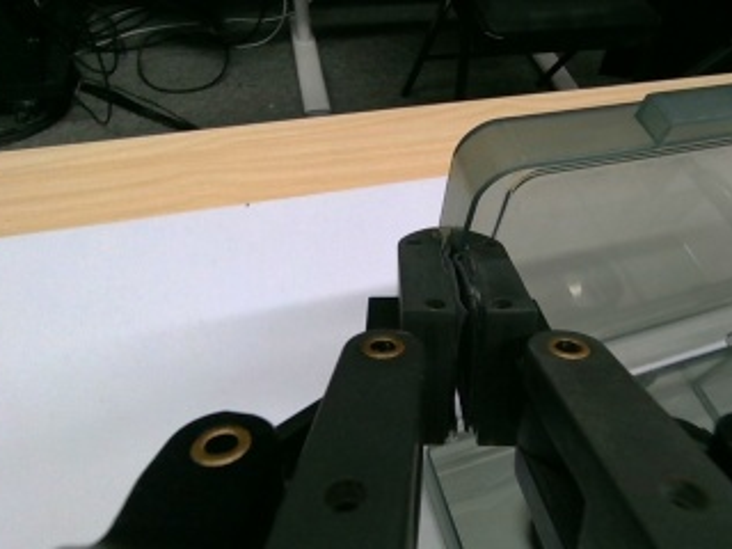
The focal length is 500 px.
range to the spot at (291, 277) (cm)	26.8
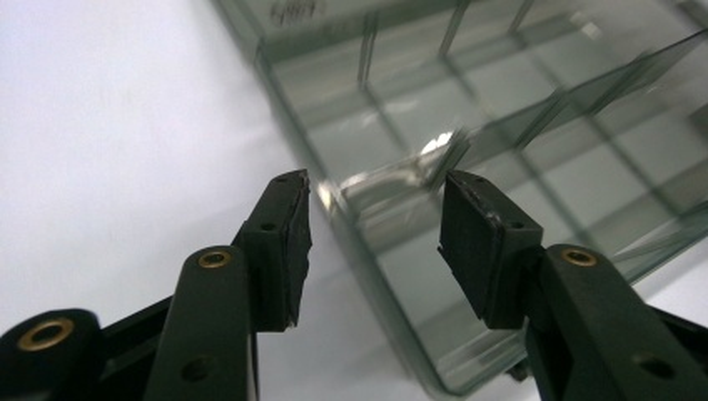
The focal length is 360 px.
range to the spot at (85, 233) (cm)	13.8
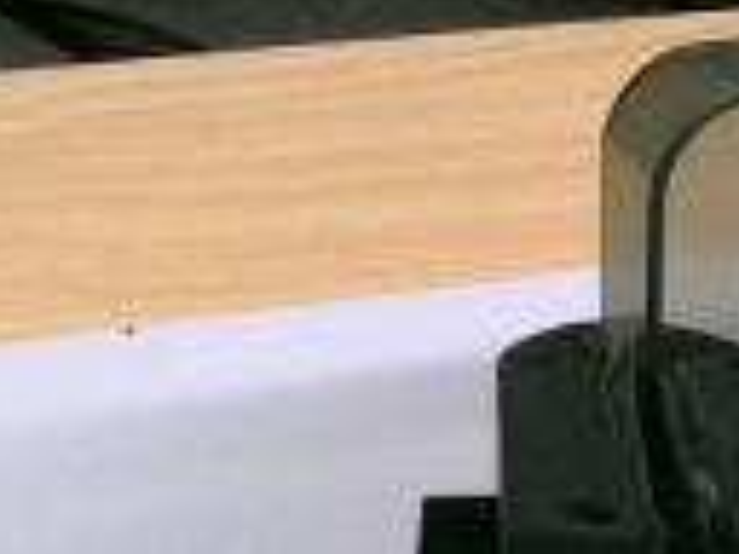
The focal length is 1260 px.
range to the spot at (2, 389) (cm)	25.2
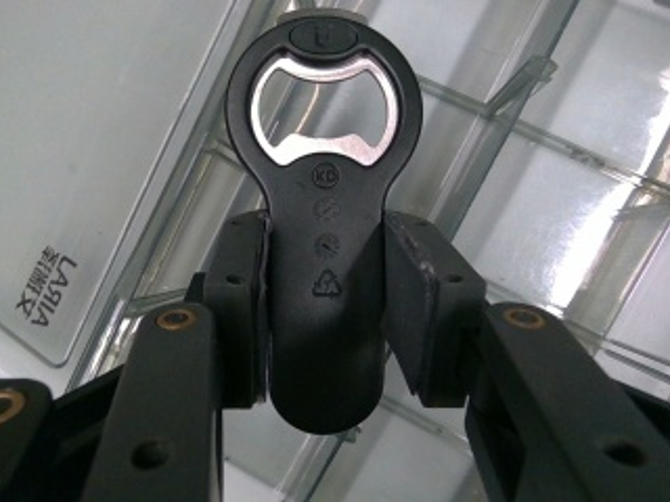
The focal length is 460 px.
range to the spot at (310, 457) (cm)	15.3
